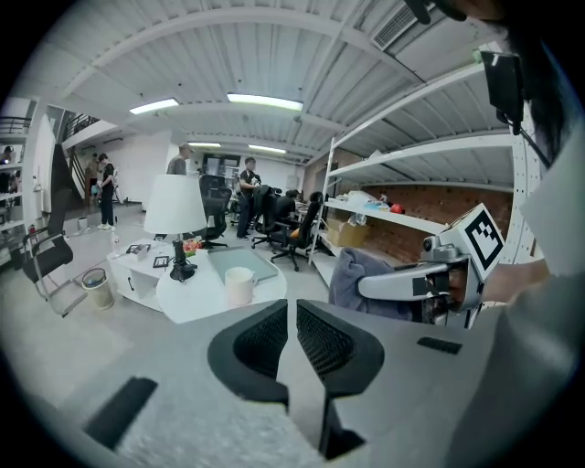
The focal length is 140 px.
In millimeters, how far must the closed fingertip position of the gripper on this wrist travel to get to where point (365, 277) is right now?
85

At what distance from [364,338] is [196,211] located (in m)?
0.480

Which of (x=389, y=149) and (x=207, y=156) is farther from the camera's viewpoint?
(x=207, y=156)

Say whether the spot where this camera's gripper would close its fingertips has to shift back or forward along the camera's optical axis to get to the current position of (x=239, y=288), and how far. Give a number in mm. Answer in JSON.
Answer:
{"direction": "forward", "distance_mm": 254}

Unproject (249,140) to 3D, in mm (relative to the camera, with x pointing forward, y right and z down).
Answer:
(4068, -1404, -3109)

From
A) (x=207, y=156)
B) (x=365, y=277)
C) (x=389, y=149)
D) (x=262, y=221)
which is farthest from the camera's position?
(x=207, y=156)

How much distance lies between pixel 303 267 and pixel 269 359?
205.7cm

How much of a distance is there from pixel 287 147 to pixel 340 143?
3409 millimetres

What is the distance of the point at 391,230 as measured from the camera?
141.9 cm

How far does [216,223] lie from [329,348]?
1934mm

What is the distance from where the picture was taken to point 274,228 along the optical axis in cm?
222.2

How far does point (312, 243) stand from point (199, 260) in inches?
67.75

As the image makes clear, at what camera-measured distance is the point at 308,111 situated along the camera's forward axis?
234.6 cm

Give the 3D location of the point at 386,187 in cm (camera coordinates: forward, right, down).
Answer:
(150.6, 118.8, -56.3)

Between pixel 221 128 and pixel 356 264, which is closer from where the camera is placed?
pixel 356 264

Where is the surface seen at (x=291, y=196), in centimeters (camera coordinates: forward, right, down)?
(278.0, -1.3, -72.6)

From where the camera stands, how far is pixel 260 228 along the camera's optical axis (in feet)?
7.941

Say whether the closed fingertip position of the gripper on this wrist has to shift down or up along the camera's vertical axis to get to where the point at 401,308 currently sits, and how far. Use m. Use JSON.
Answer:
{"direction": "down", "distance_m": 0.037}

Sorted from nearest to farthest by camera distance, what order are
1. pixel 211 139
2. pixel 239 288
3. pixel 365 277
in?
pixel 365 277, pixel 239 288, pixel 211 139

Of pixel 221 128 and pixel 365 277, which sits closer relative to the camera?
pixel 365 277

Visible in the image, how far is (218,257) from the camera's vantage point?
634 millimetres

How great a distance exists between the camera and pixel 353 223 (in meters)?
1.286

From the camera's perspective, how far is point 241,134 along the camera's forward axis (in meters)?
3.850

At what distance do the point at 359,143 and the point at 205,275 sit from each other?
6.588 ft

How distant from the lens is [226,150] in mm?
4541

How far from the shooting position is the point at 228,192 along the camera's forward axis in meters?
1.684

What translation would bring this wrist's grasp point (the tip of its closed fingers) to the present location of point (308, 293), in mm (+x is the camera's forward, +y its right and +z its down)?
(1372, 181, 641)
